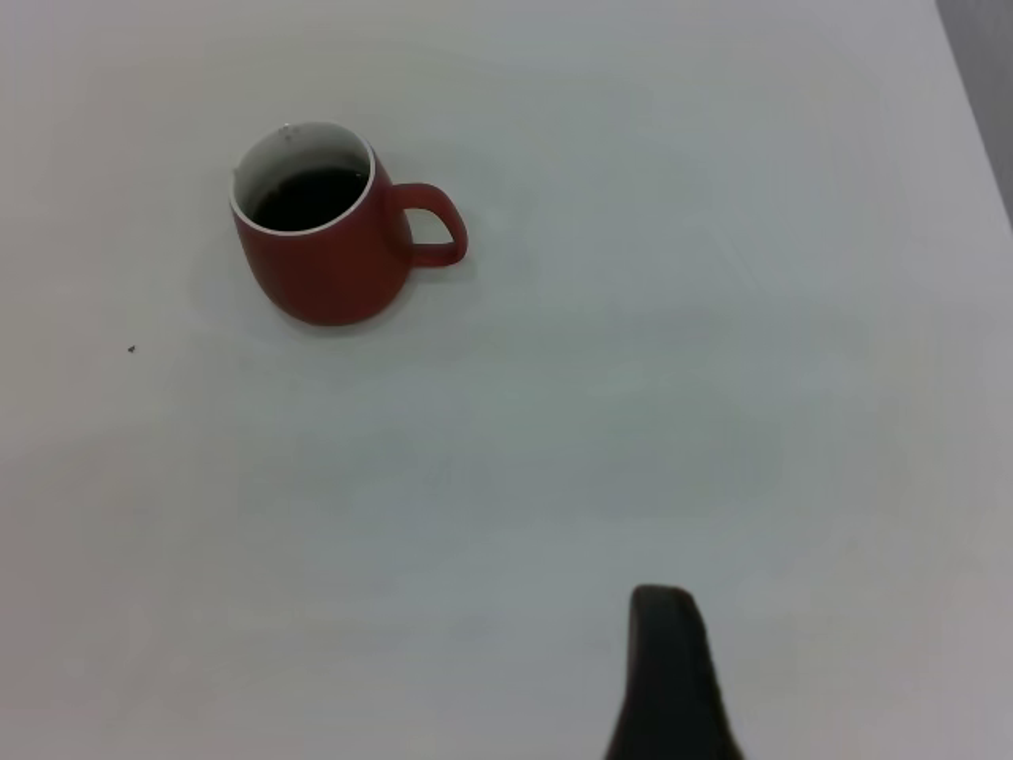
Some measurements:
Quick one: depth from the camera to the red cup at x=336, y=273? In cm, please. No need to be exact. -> 53 centimeters
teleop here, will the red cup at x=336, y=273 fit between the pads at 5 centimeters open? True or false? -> False
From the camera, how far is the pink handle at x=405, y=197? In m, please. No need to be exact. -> 0.54 meters
